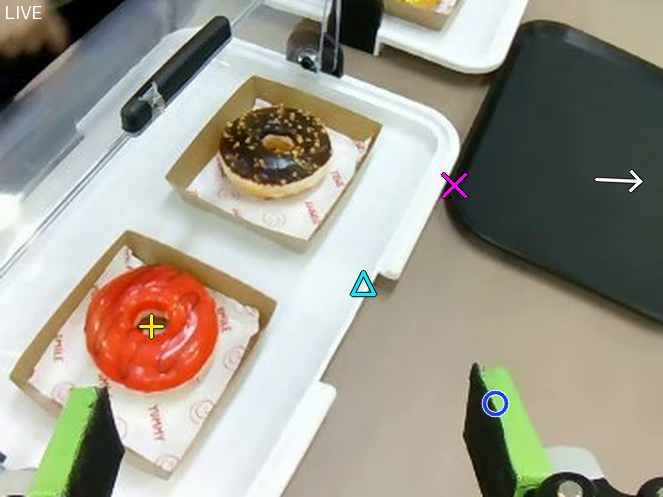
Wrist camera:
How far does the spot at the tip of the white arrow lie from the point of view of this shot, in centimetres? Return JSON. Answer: {"result_cm": 59.1}
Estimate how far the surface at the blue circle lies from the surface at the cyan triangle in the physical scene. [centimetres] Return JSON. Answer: {"result_cm": 36.4}
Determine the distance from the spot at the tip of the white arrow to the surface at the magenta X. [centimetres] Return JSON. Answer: {"result_cm": 20.5}
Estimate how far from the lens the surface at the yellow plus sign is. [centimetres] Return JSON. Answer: {"result_cm": 43.2}
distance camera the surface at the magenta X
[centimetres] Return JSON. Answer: {"result_cm": 55.2}
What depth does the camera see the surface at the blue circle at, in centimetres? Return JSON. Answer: {"result_cm": 12.6}
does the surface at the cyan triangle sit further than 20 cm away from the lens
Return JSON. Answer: {"result": true}
